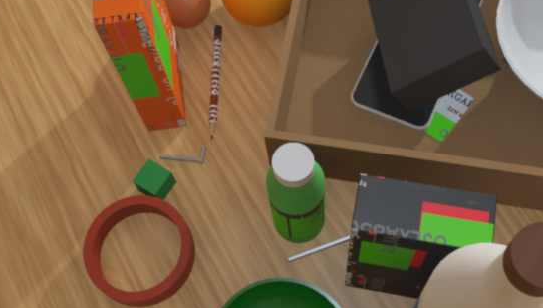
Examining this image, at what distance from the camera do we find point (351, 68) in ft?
2.319

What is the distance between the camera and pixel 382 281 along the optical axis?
59.1 cm

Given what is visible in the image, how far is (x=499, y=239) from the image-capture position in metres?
0.638

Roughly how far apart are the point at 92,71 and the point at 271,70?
0.174 m

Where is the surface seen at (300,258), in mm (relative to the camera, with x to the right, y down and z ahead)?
(25, 89, 640)

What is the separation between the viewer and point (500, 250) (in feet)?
1.369

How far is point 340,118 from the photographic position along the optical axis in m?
0.688

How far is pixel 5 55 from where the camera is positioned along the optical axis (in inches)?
29.17

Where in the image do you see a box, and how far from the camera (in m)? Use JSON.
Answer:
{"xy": [431, 34], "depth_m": 0.629}

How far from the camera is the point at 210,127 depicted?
2.263 ft

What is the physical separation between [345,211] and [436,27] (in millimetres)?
175

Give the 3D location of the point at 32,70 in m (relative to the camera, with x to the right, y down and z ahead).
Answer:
(-0.234, -0.082, 0.732)

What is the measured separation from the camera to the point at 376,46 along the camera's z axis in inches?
27.71
